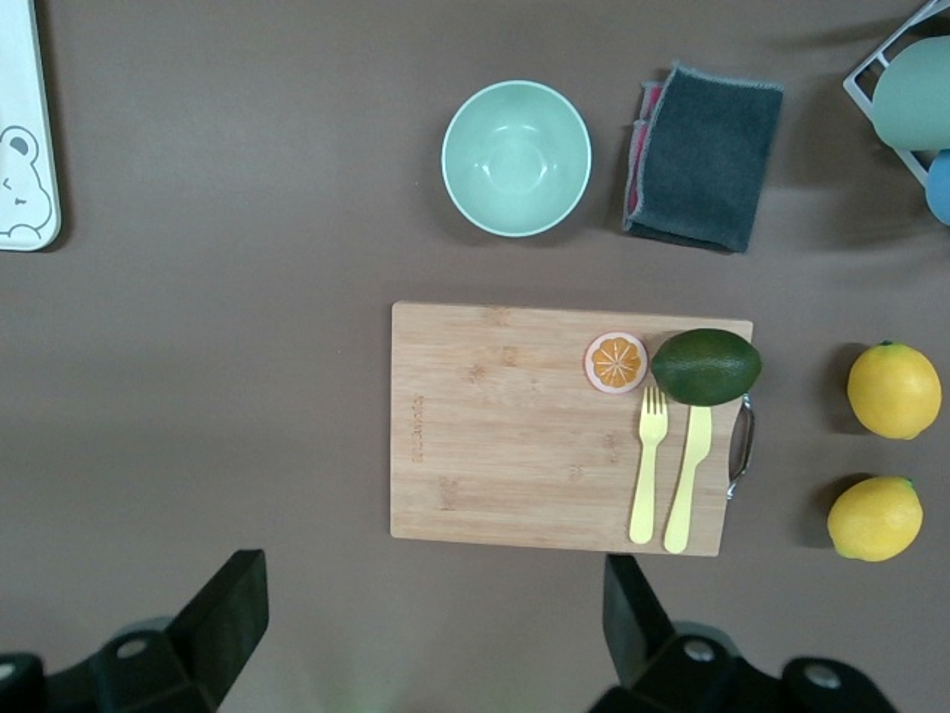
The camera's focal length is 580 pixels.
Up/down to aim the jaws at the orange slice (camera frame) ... up
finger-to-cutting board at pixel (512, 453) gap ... 394 mm
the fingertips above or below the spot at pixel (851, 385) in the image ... below
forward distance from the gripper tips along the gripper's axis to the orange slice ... 364 mm
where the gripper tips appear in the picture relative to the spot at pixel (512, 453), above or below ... below
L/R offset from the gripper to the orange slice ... right 139 mm
